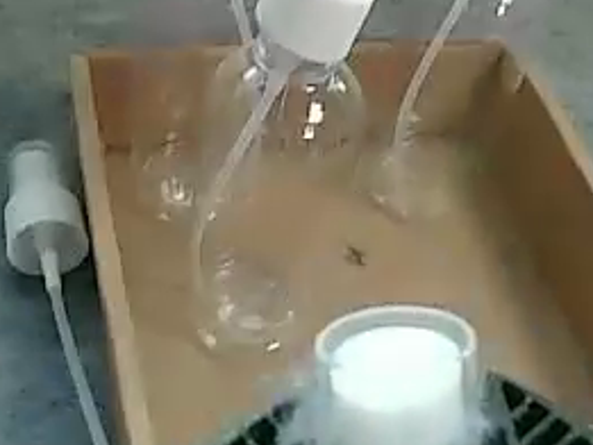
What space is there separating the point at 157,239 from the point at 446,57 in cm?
12.1

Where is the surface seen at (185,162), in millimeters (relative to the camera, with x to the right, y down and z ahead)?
(-37, -20, 352)

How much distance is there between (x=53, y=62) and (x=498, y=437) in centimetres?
30.1

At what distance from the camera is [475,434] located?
0.384 ft

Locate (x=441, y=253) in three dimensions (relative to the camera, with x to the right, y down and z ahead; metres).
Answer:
(0.050, 0.010, 0.347)

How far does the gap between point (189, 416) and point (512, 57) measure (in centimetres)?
17.3

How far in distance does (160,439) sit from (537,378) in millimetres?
118

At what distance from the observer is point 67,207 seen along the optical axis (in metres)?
0.32

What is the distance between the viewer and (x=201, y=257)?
33.0 cm

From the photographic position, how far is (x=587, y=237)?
33.0cm

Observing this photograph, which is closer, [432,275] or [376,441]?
[376,441]

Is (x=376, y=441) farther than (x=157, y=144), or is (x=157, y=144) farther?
(x=157, y=144)

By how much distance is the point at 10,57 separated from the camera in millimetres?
382

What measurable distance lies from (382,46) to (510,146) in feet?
0.20

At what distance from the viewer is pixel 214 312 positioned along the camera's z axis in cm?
31.7

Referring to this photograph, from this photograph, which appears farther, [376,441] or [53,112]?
[53,112]

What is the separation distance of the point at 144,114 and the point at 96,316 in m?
0.07

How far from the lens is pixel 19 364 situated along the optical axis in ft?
0.97

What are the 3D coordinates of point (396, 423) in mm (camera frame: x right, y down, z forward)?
(11, 23, 114)

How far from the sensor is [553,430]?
113mm

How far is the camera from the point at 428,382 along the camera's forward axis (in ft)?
0.38
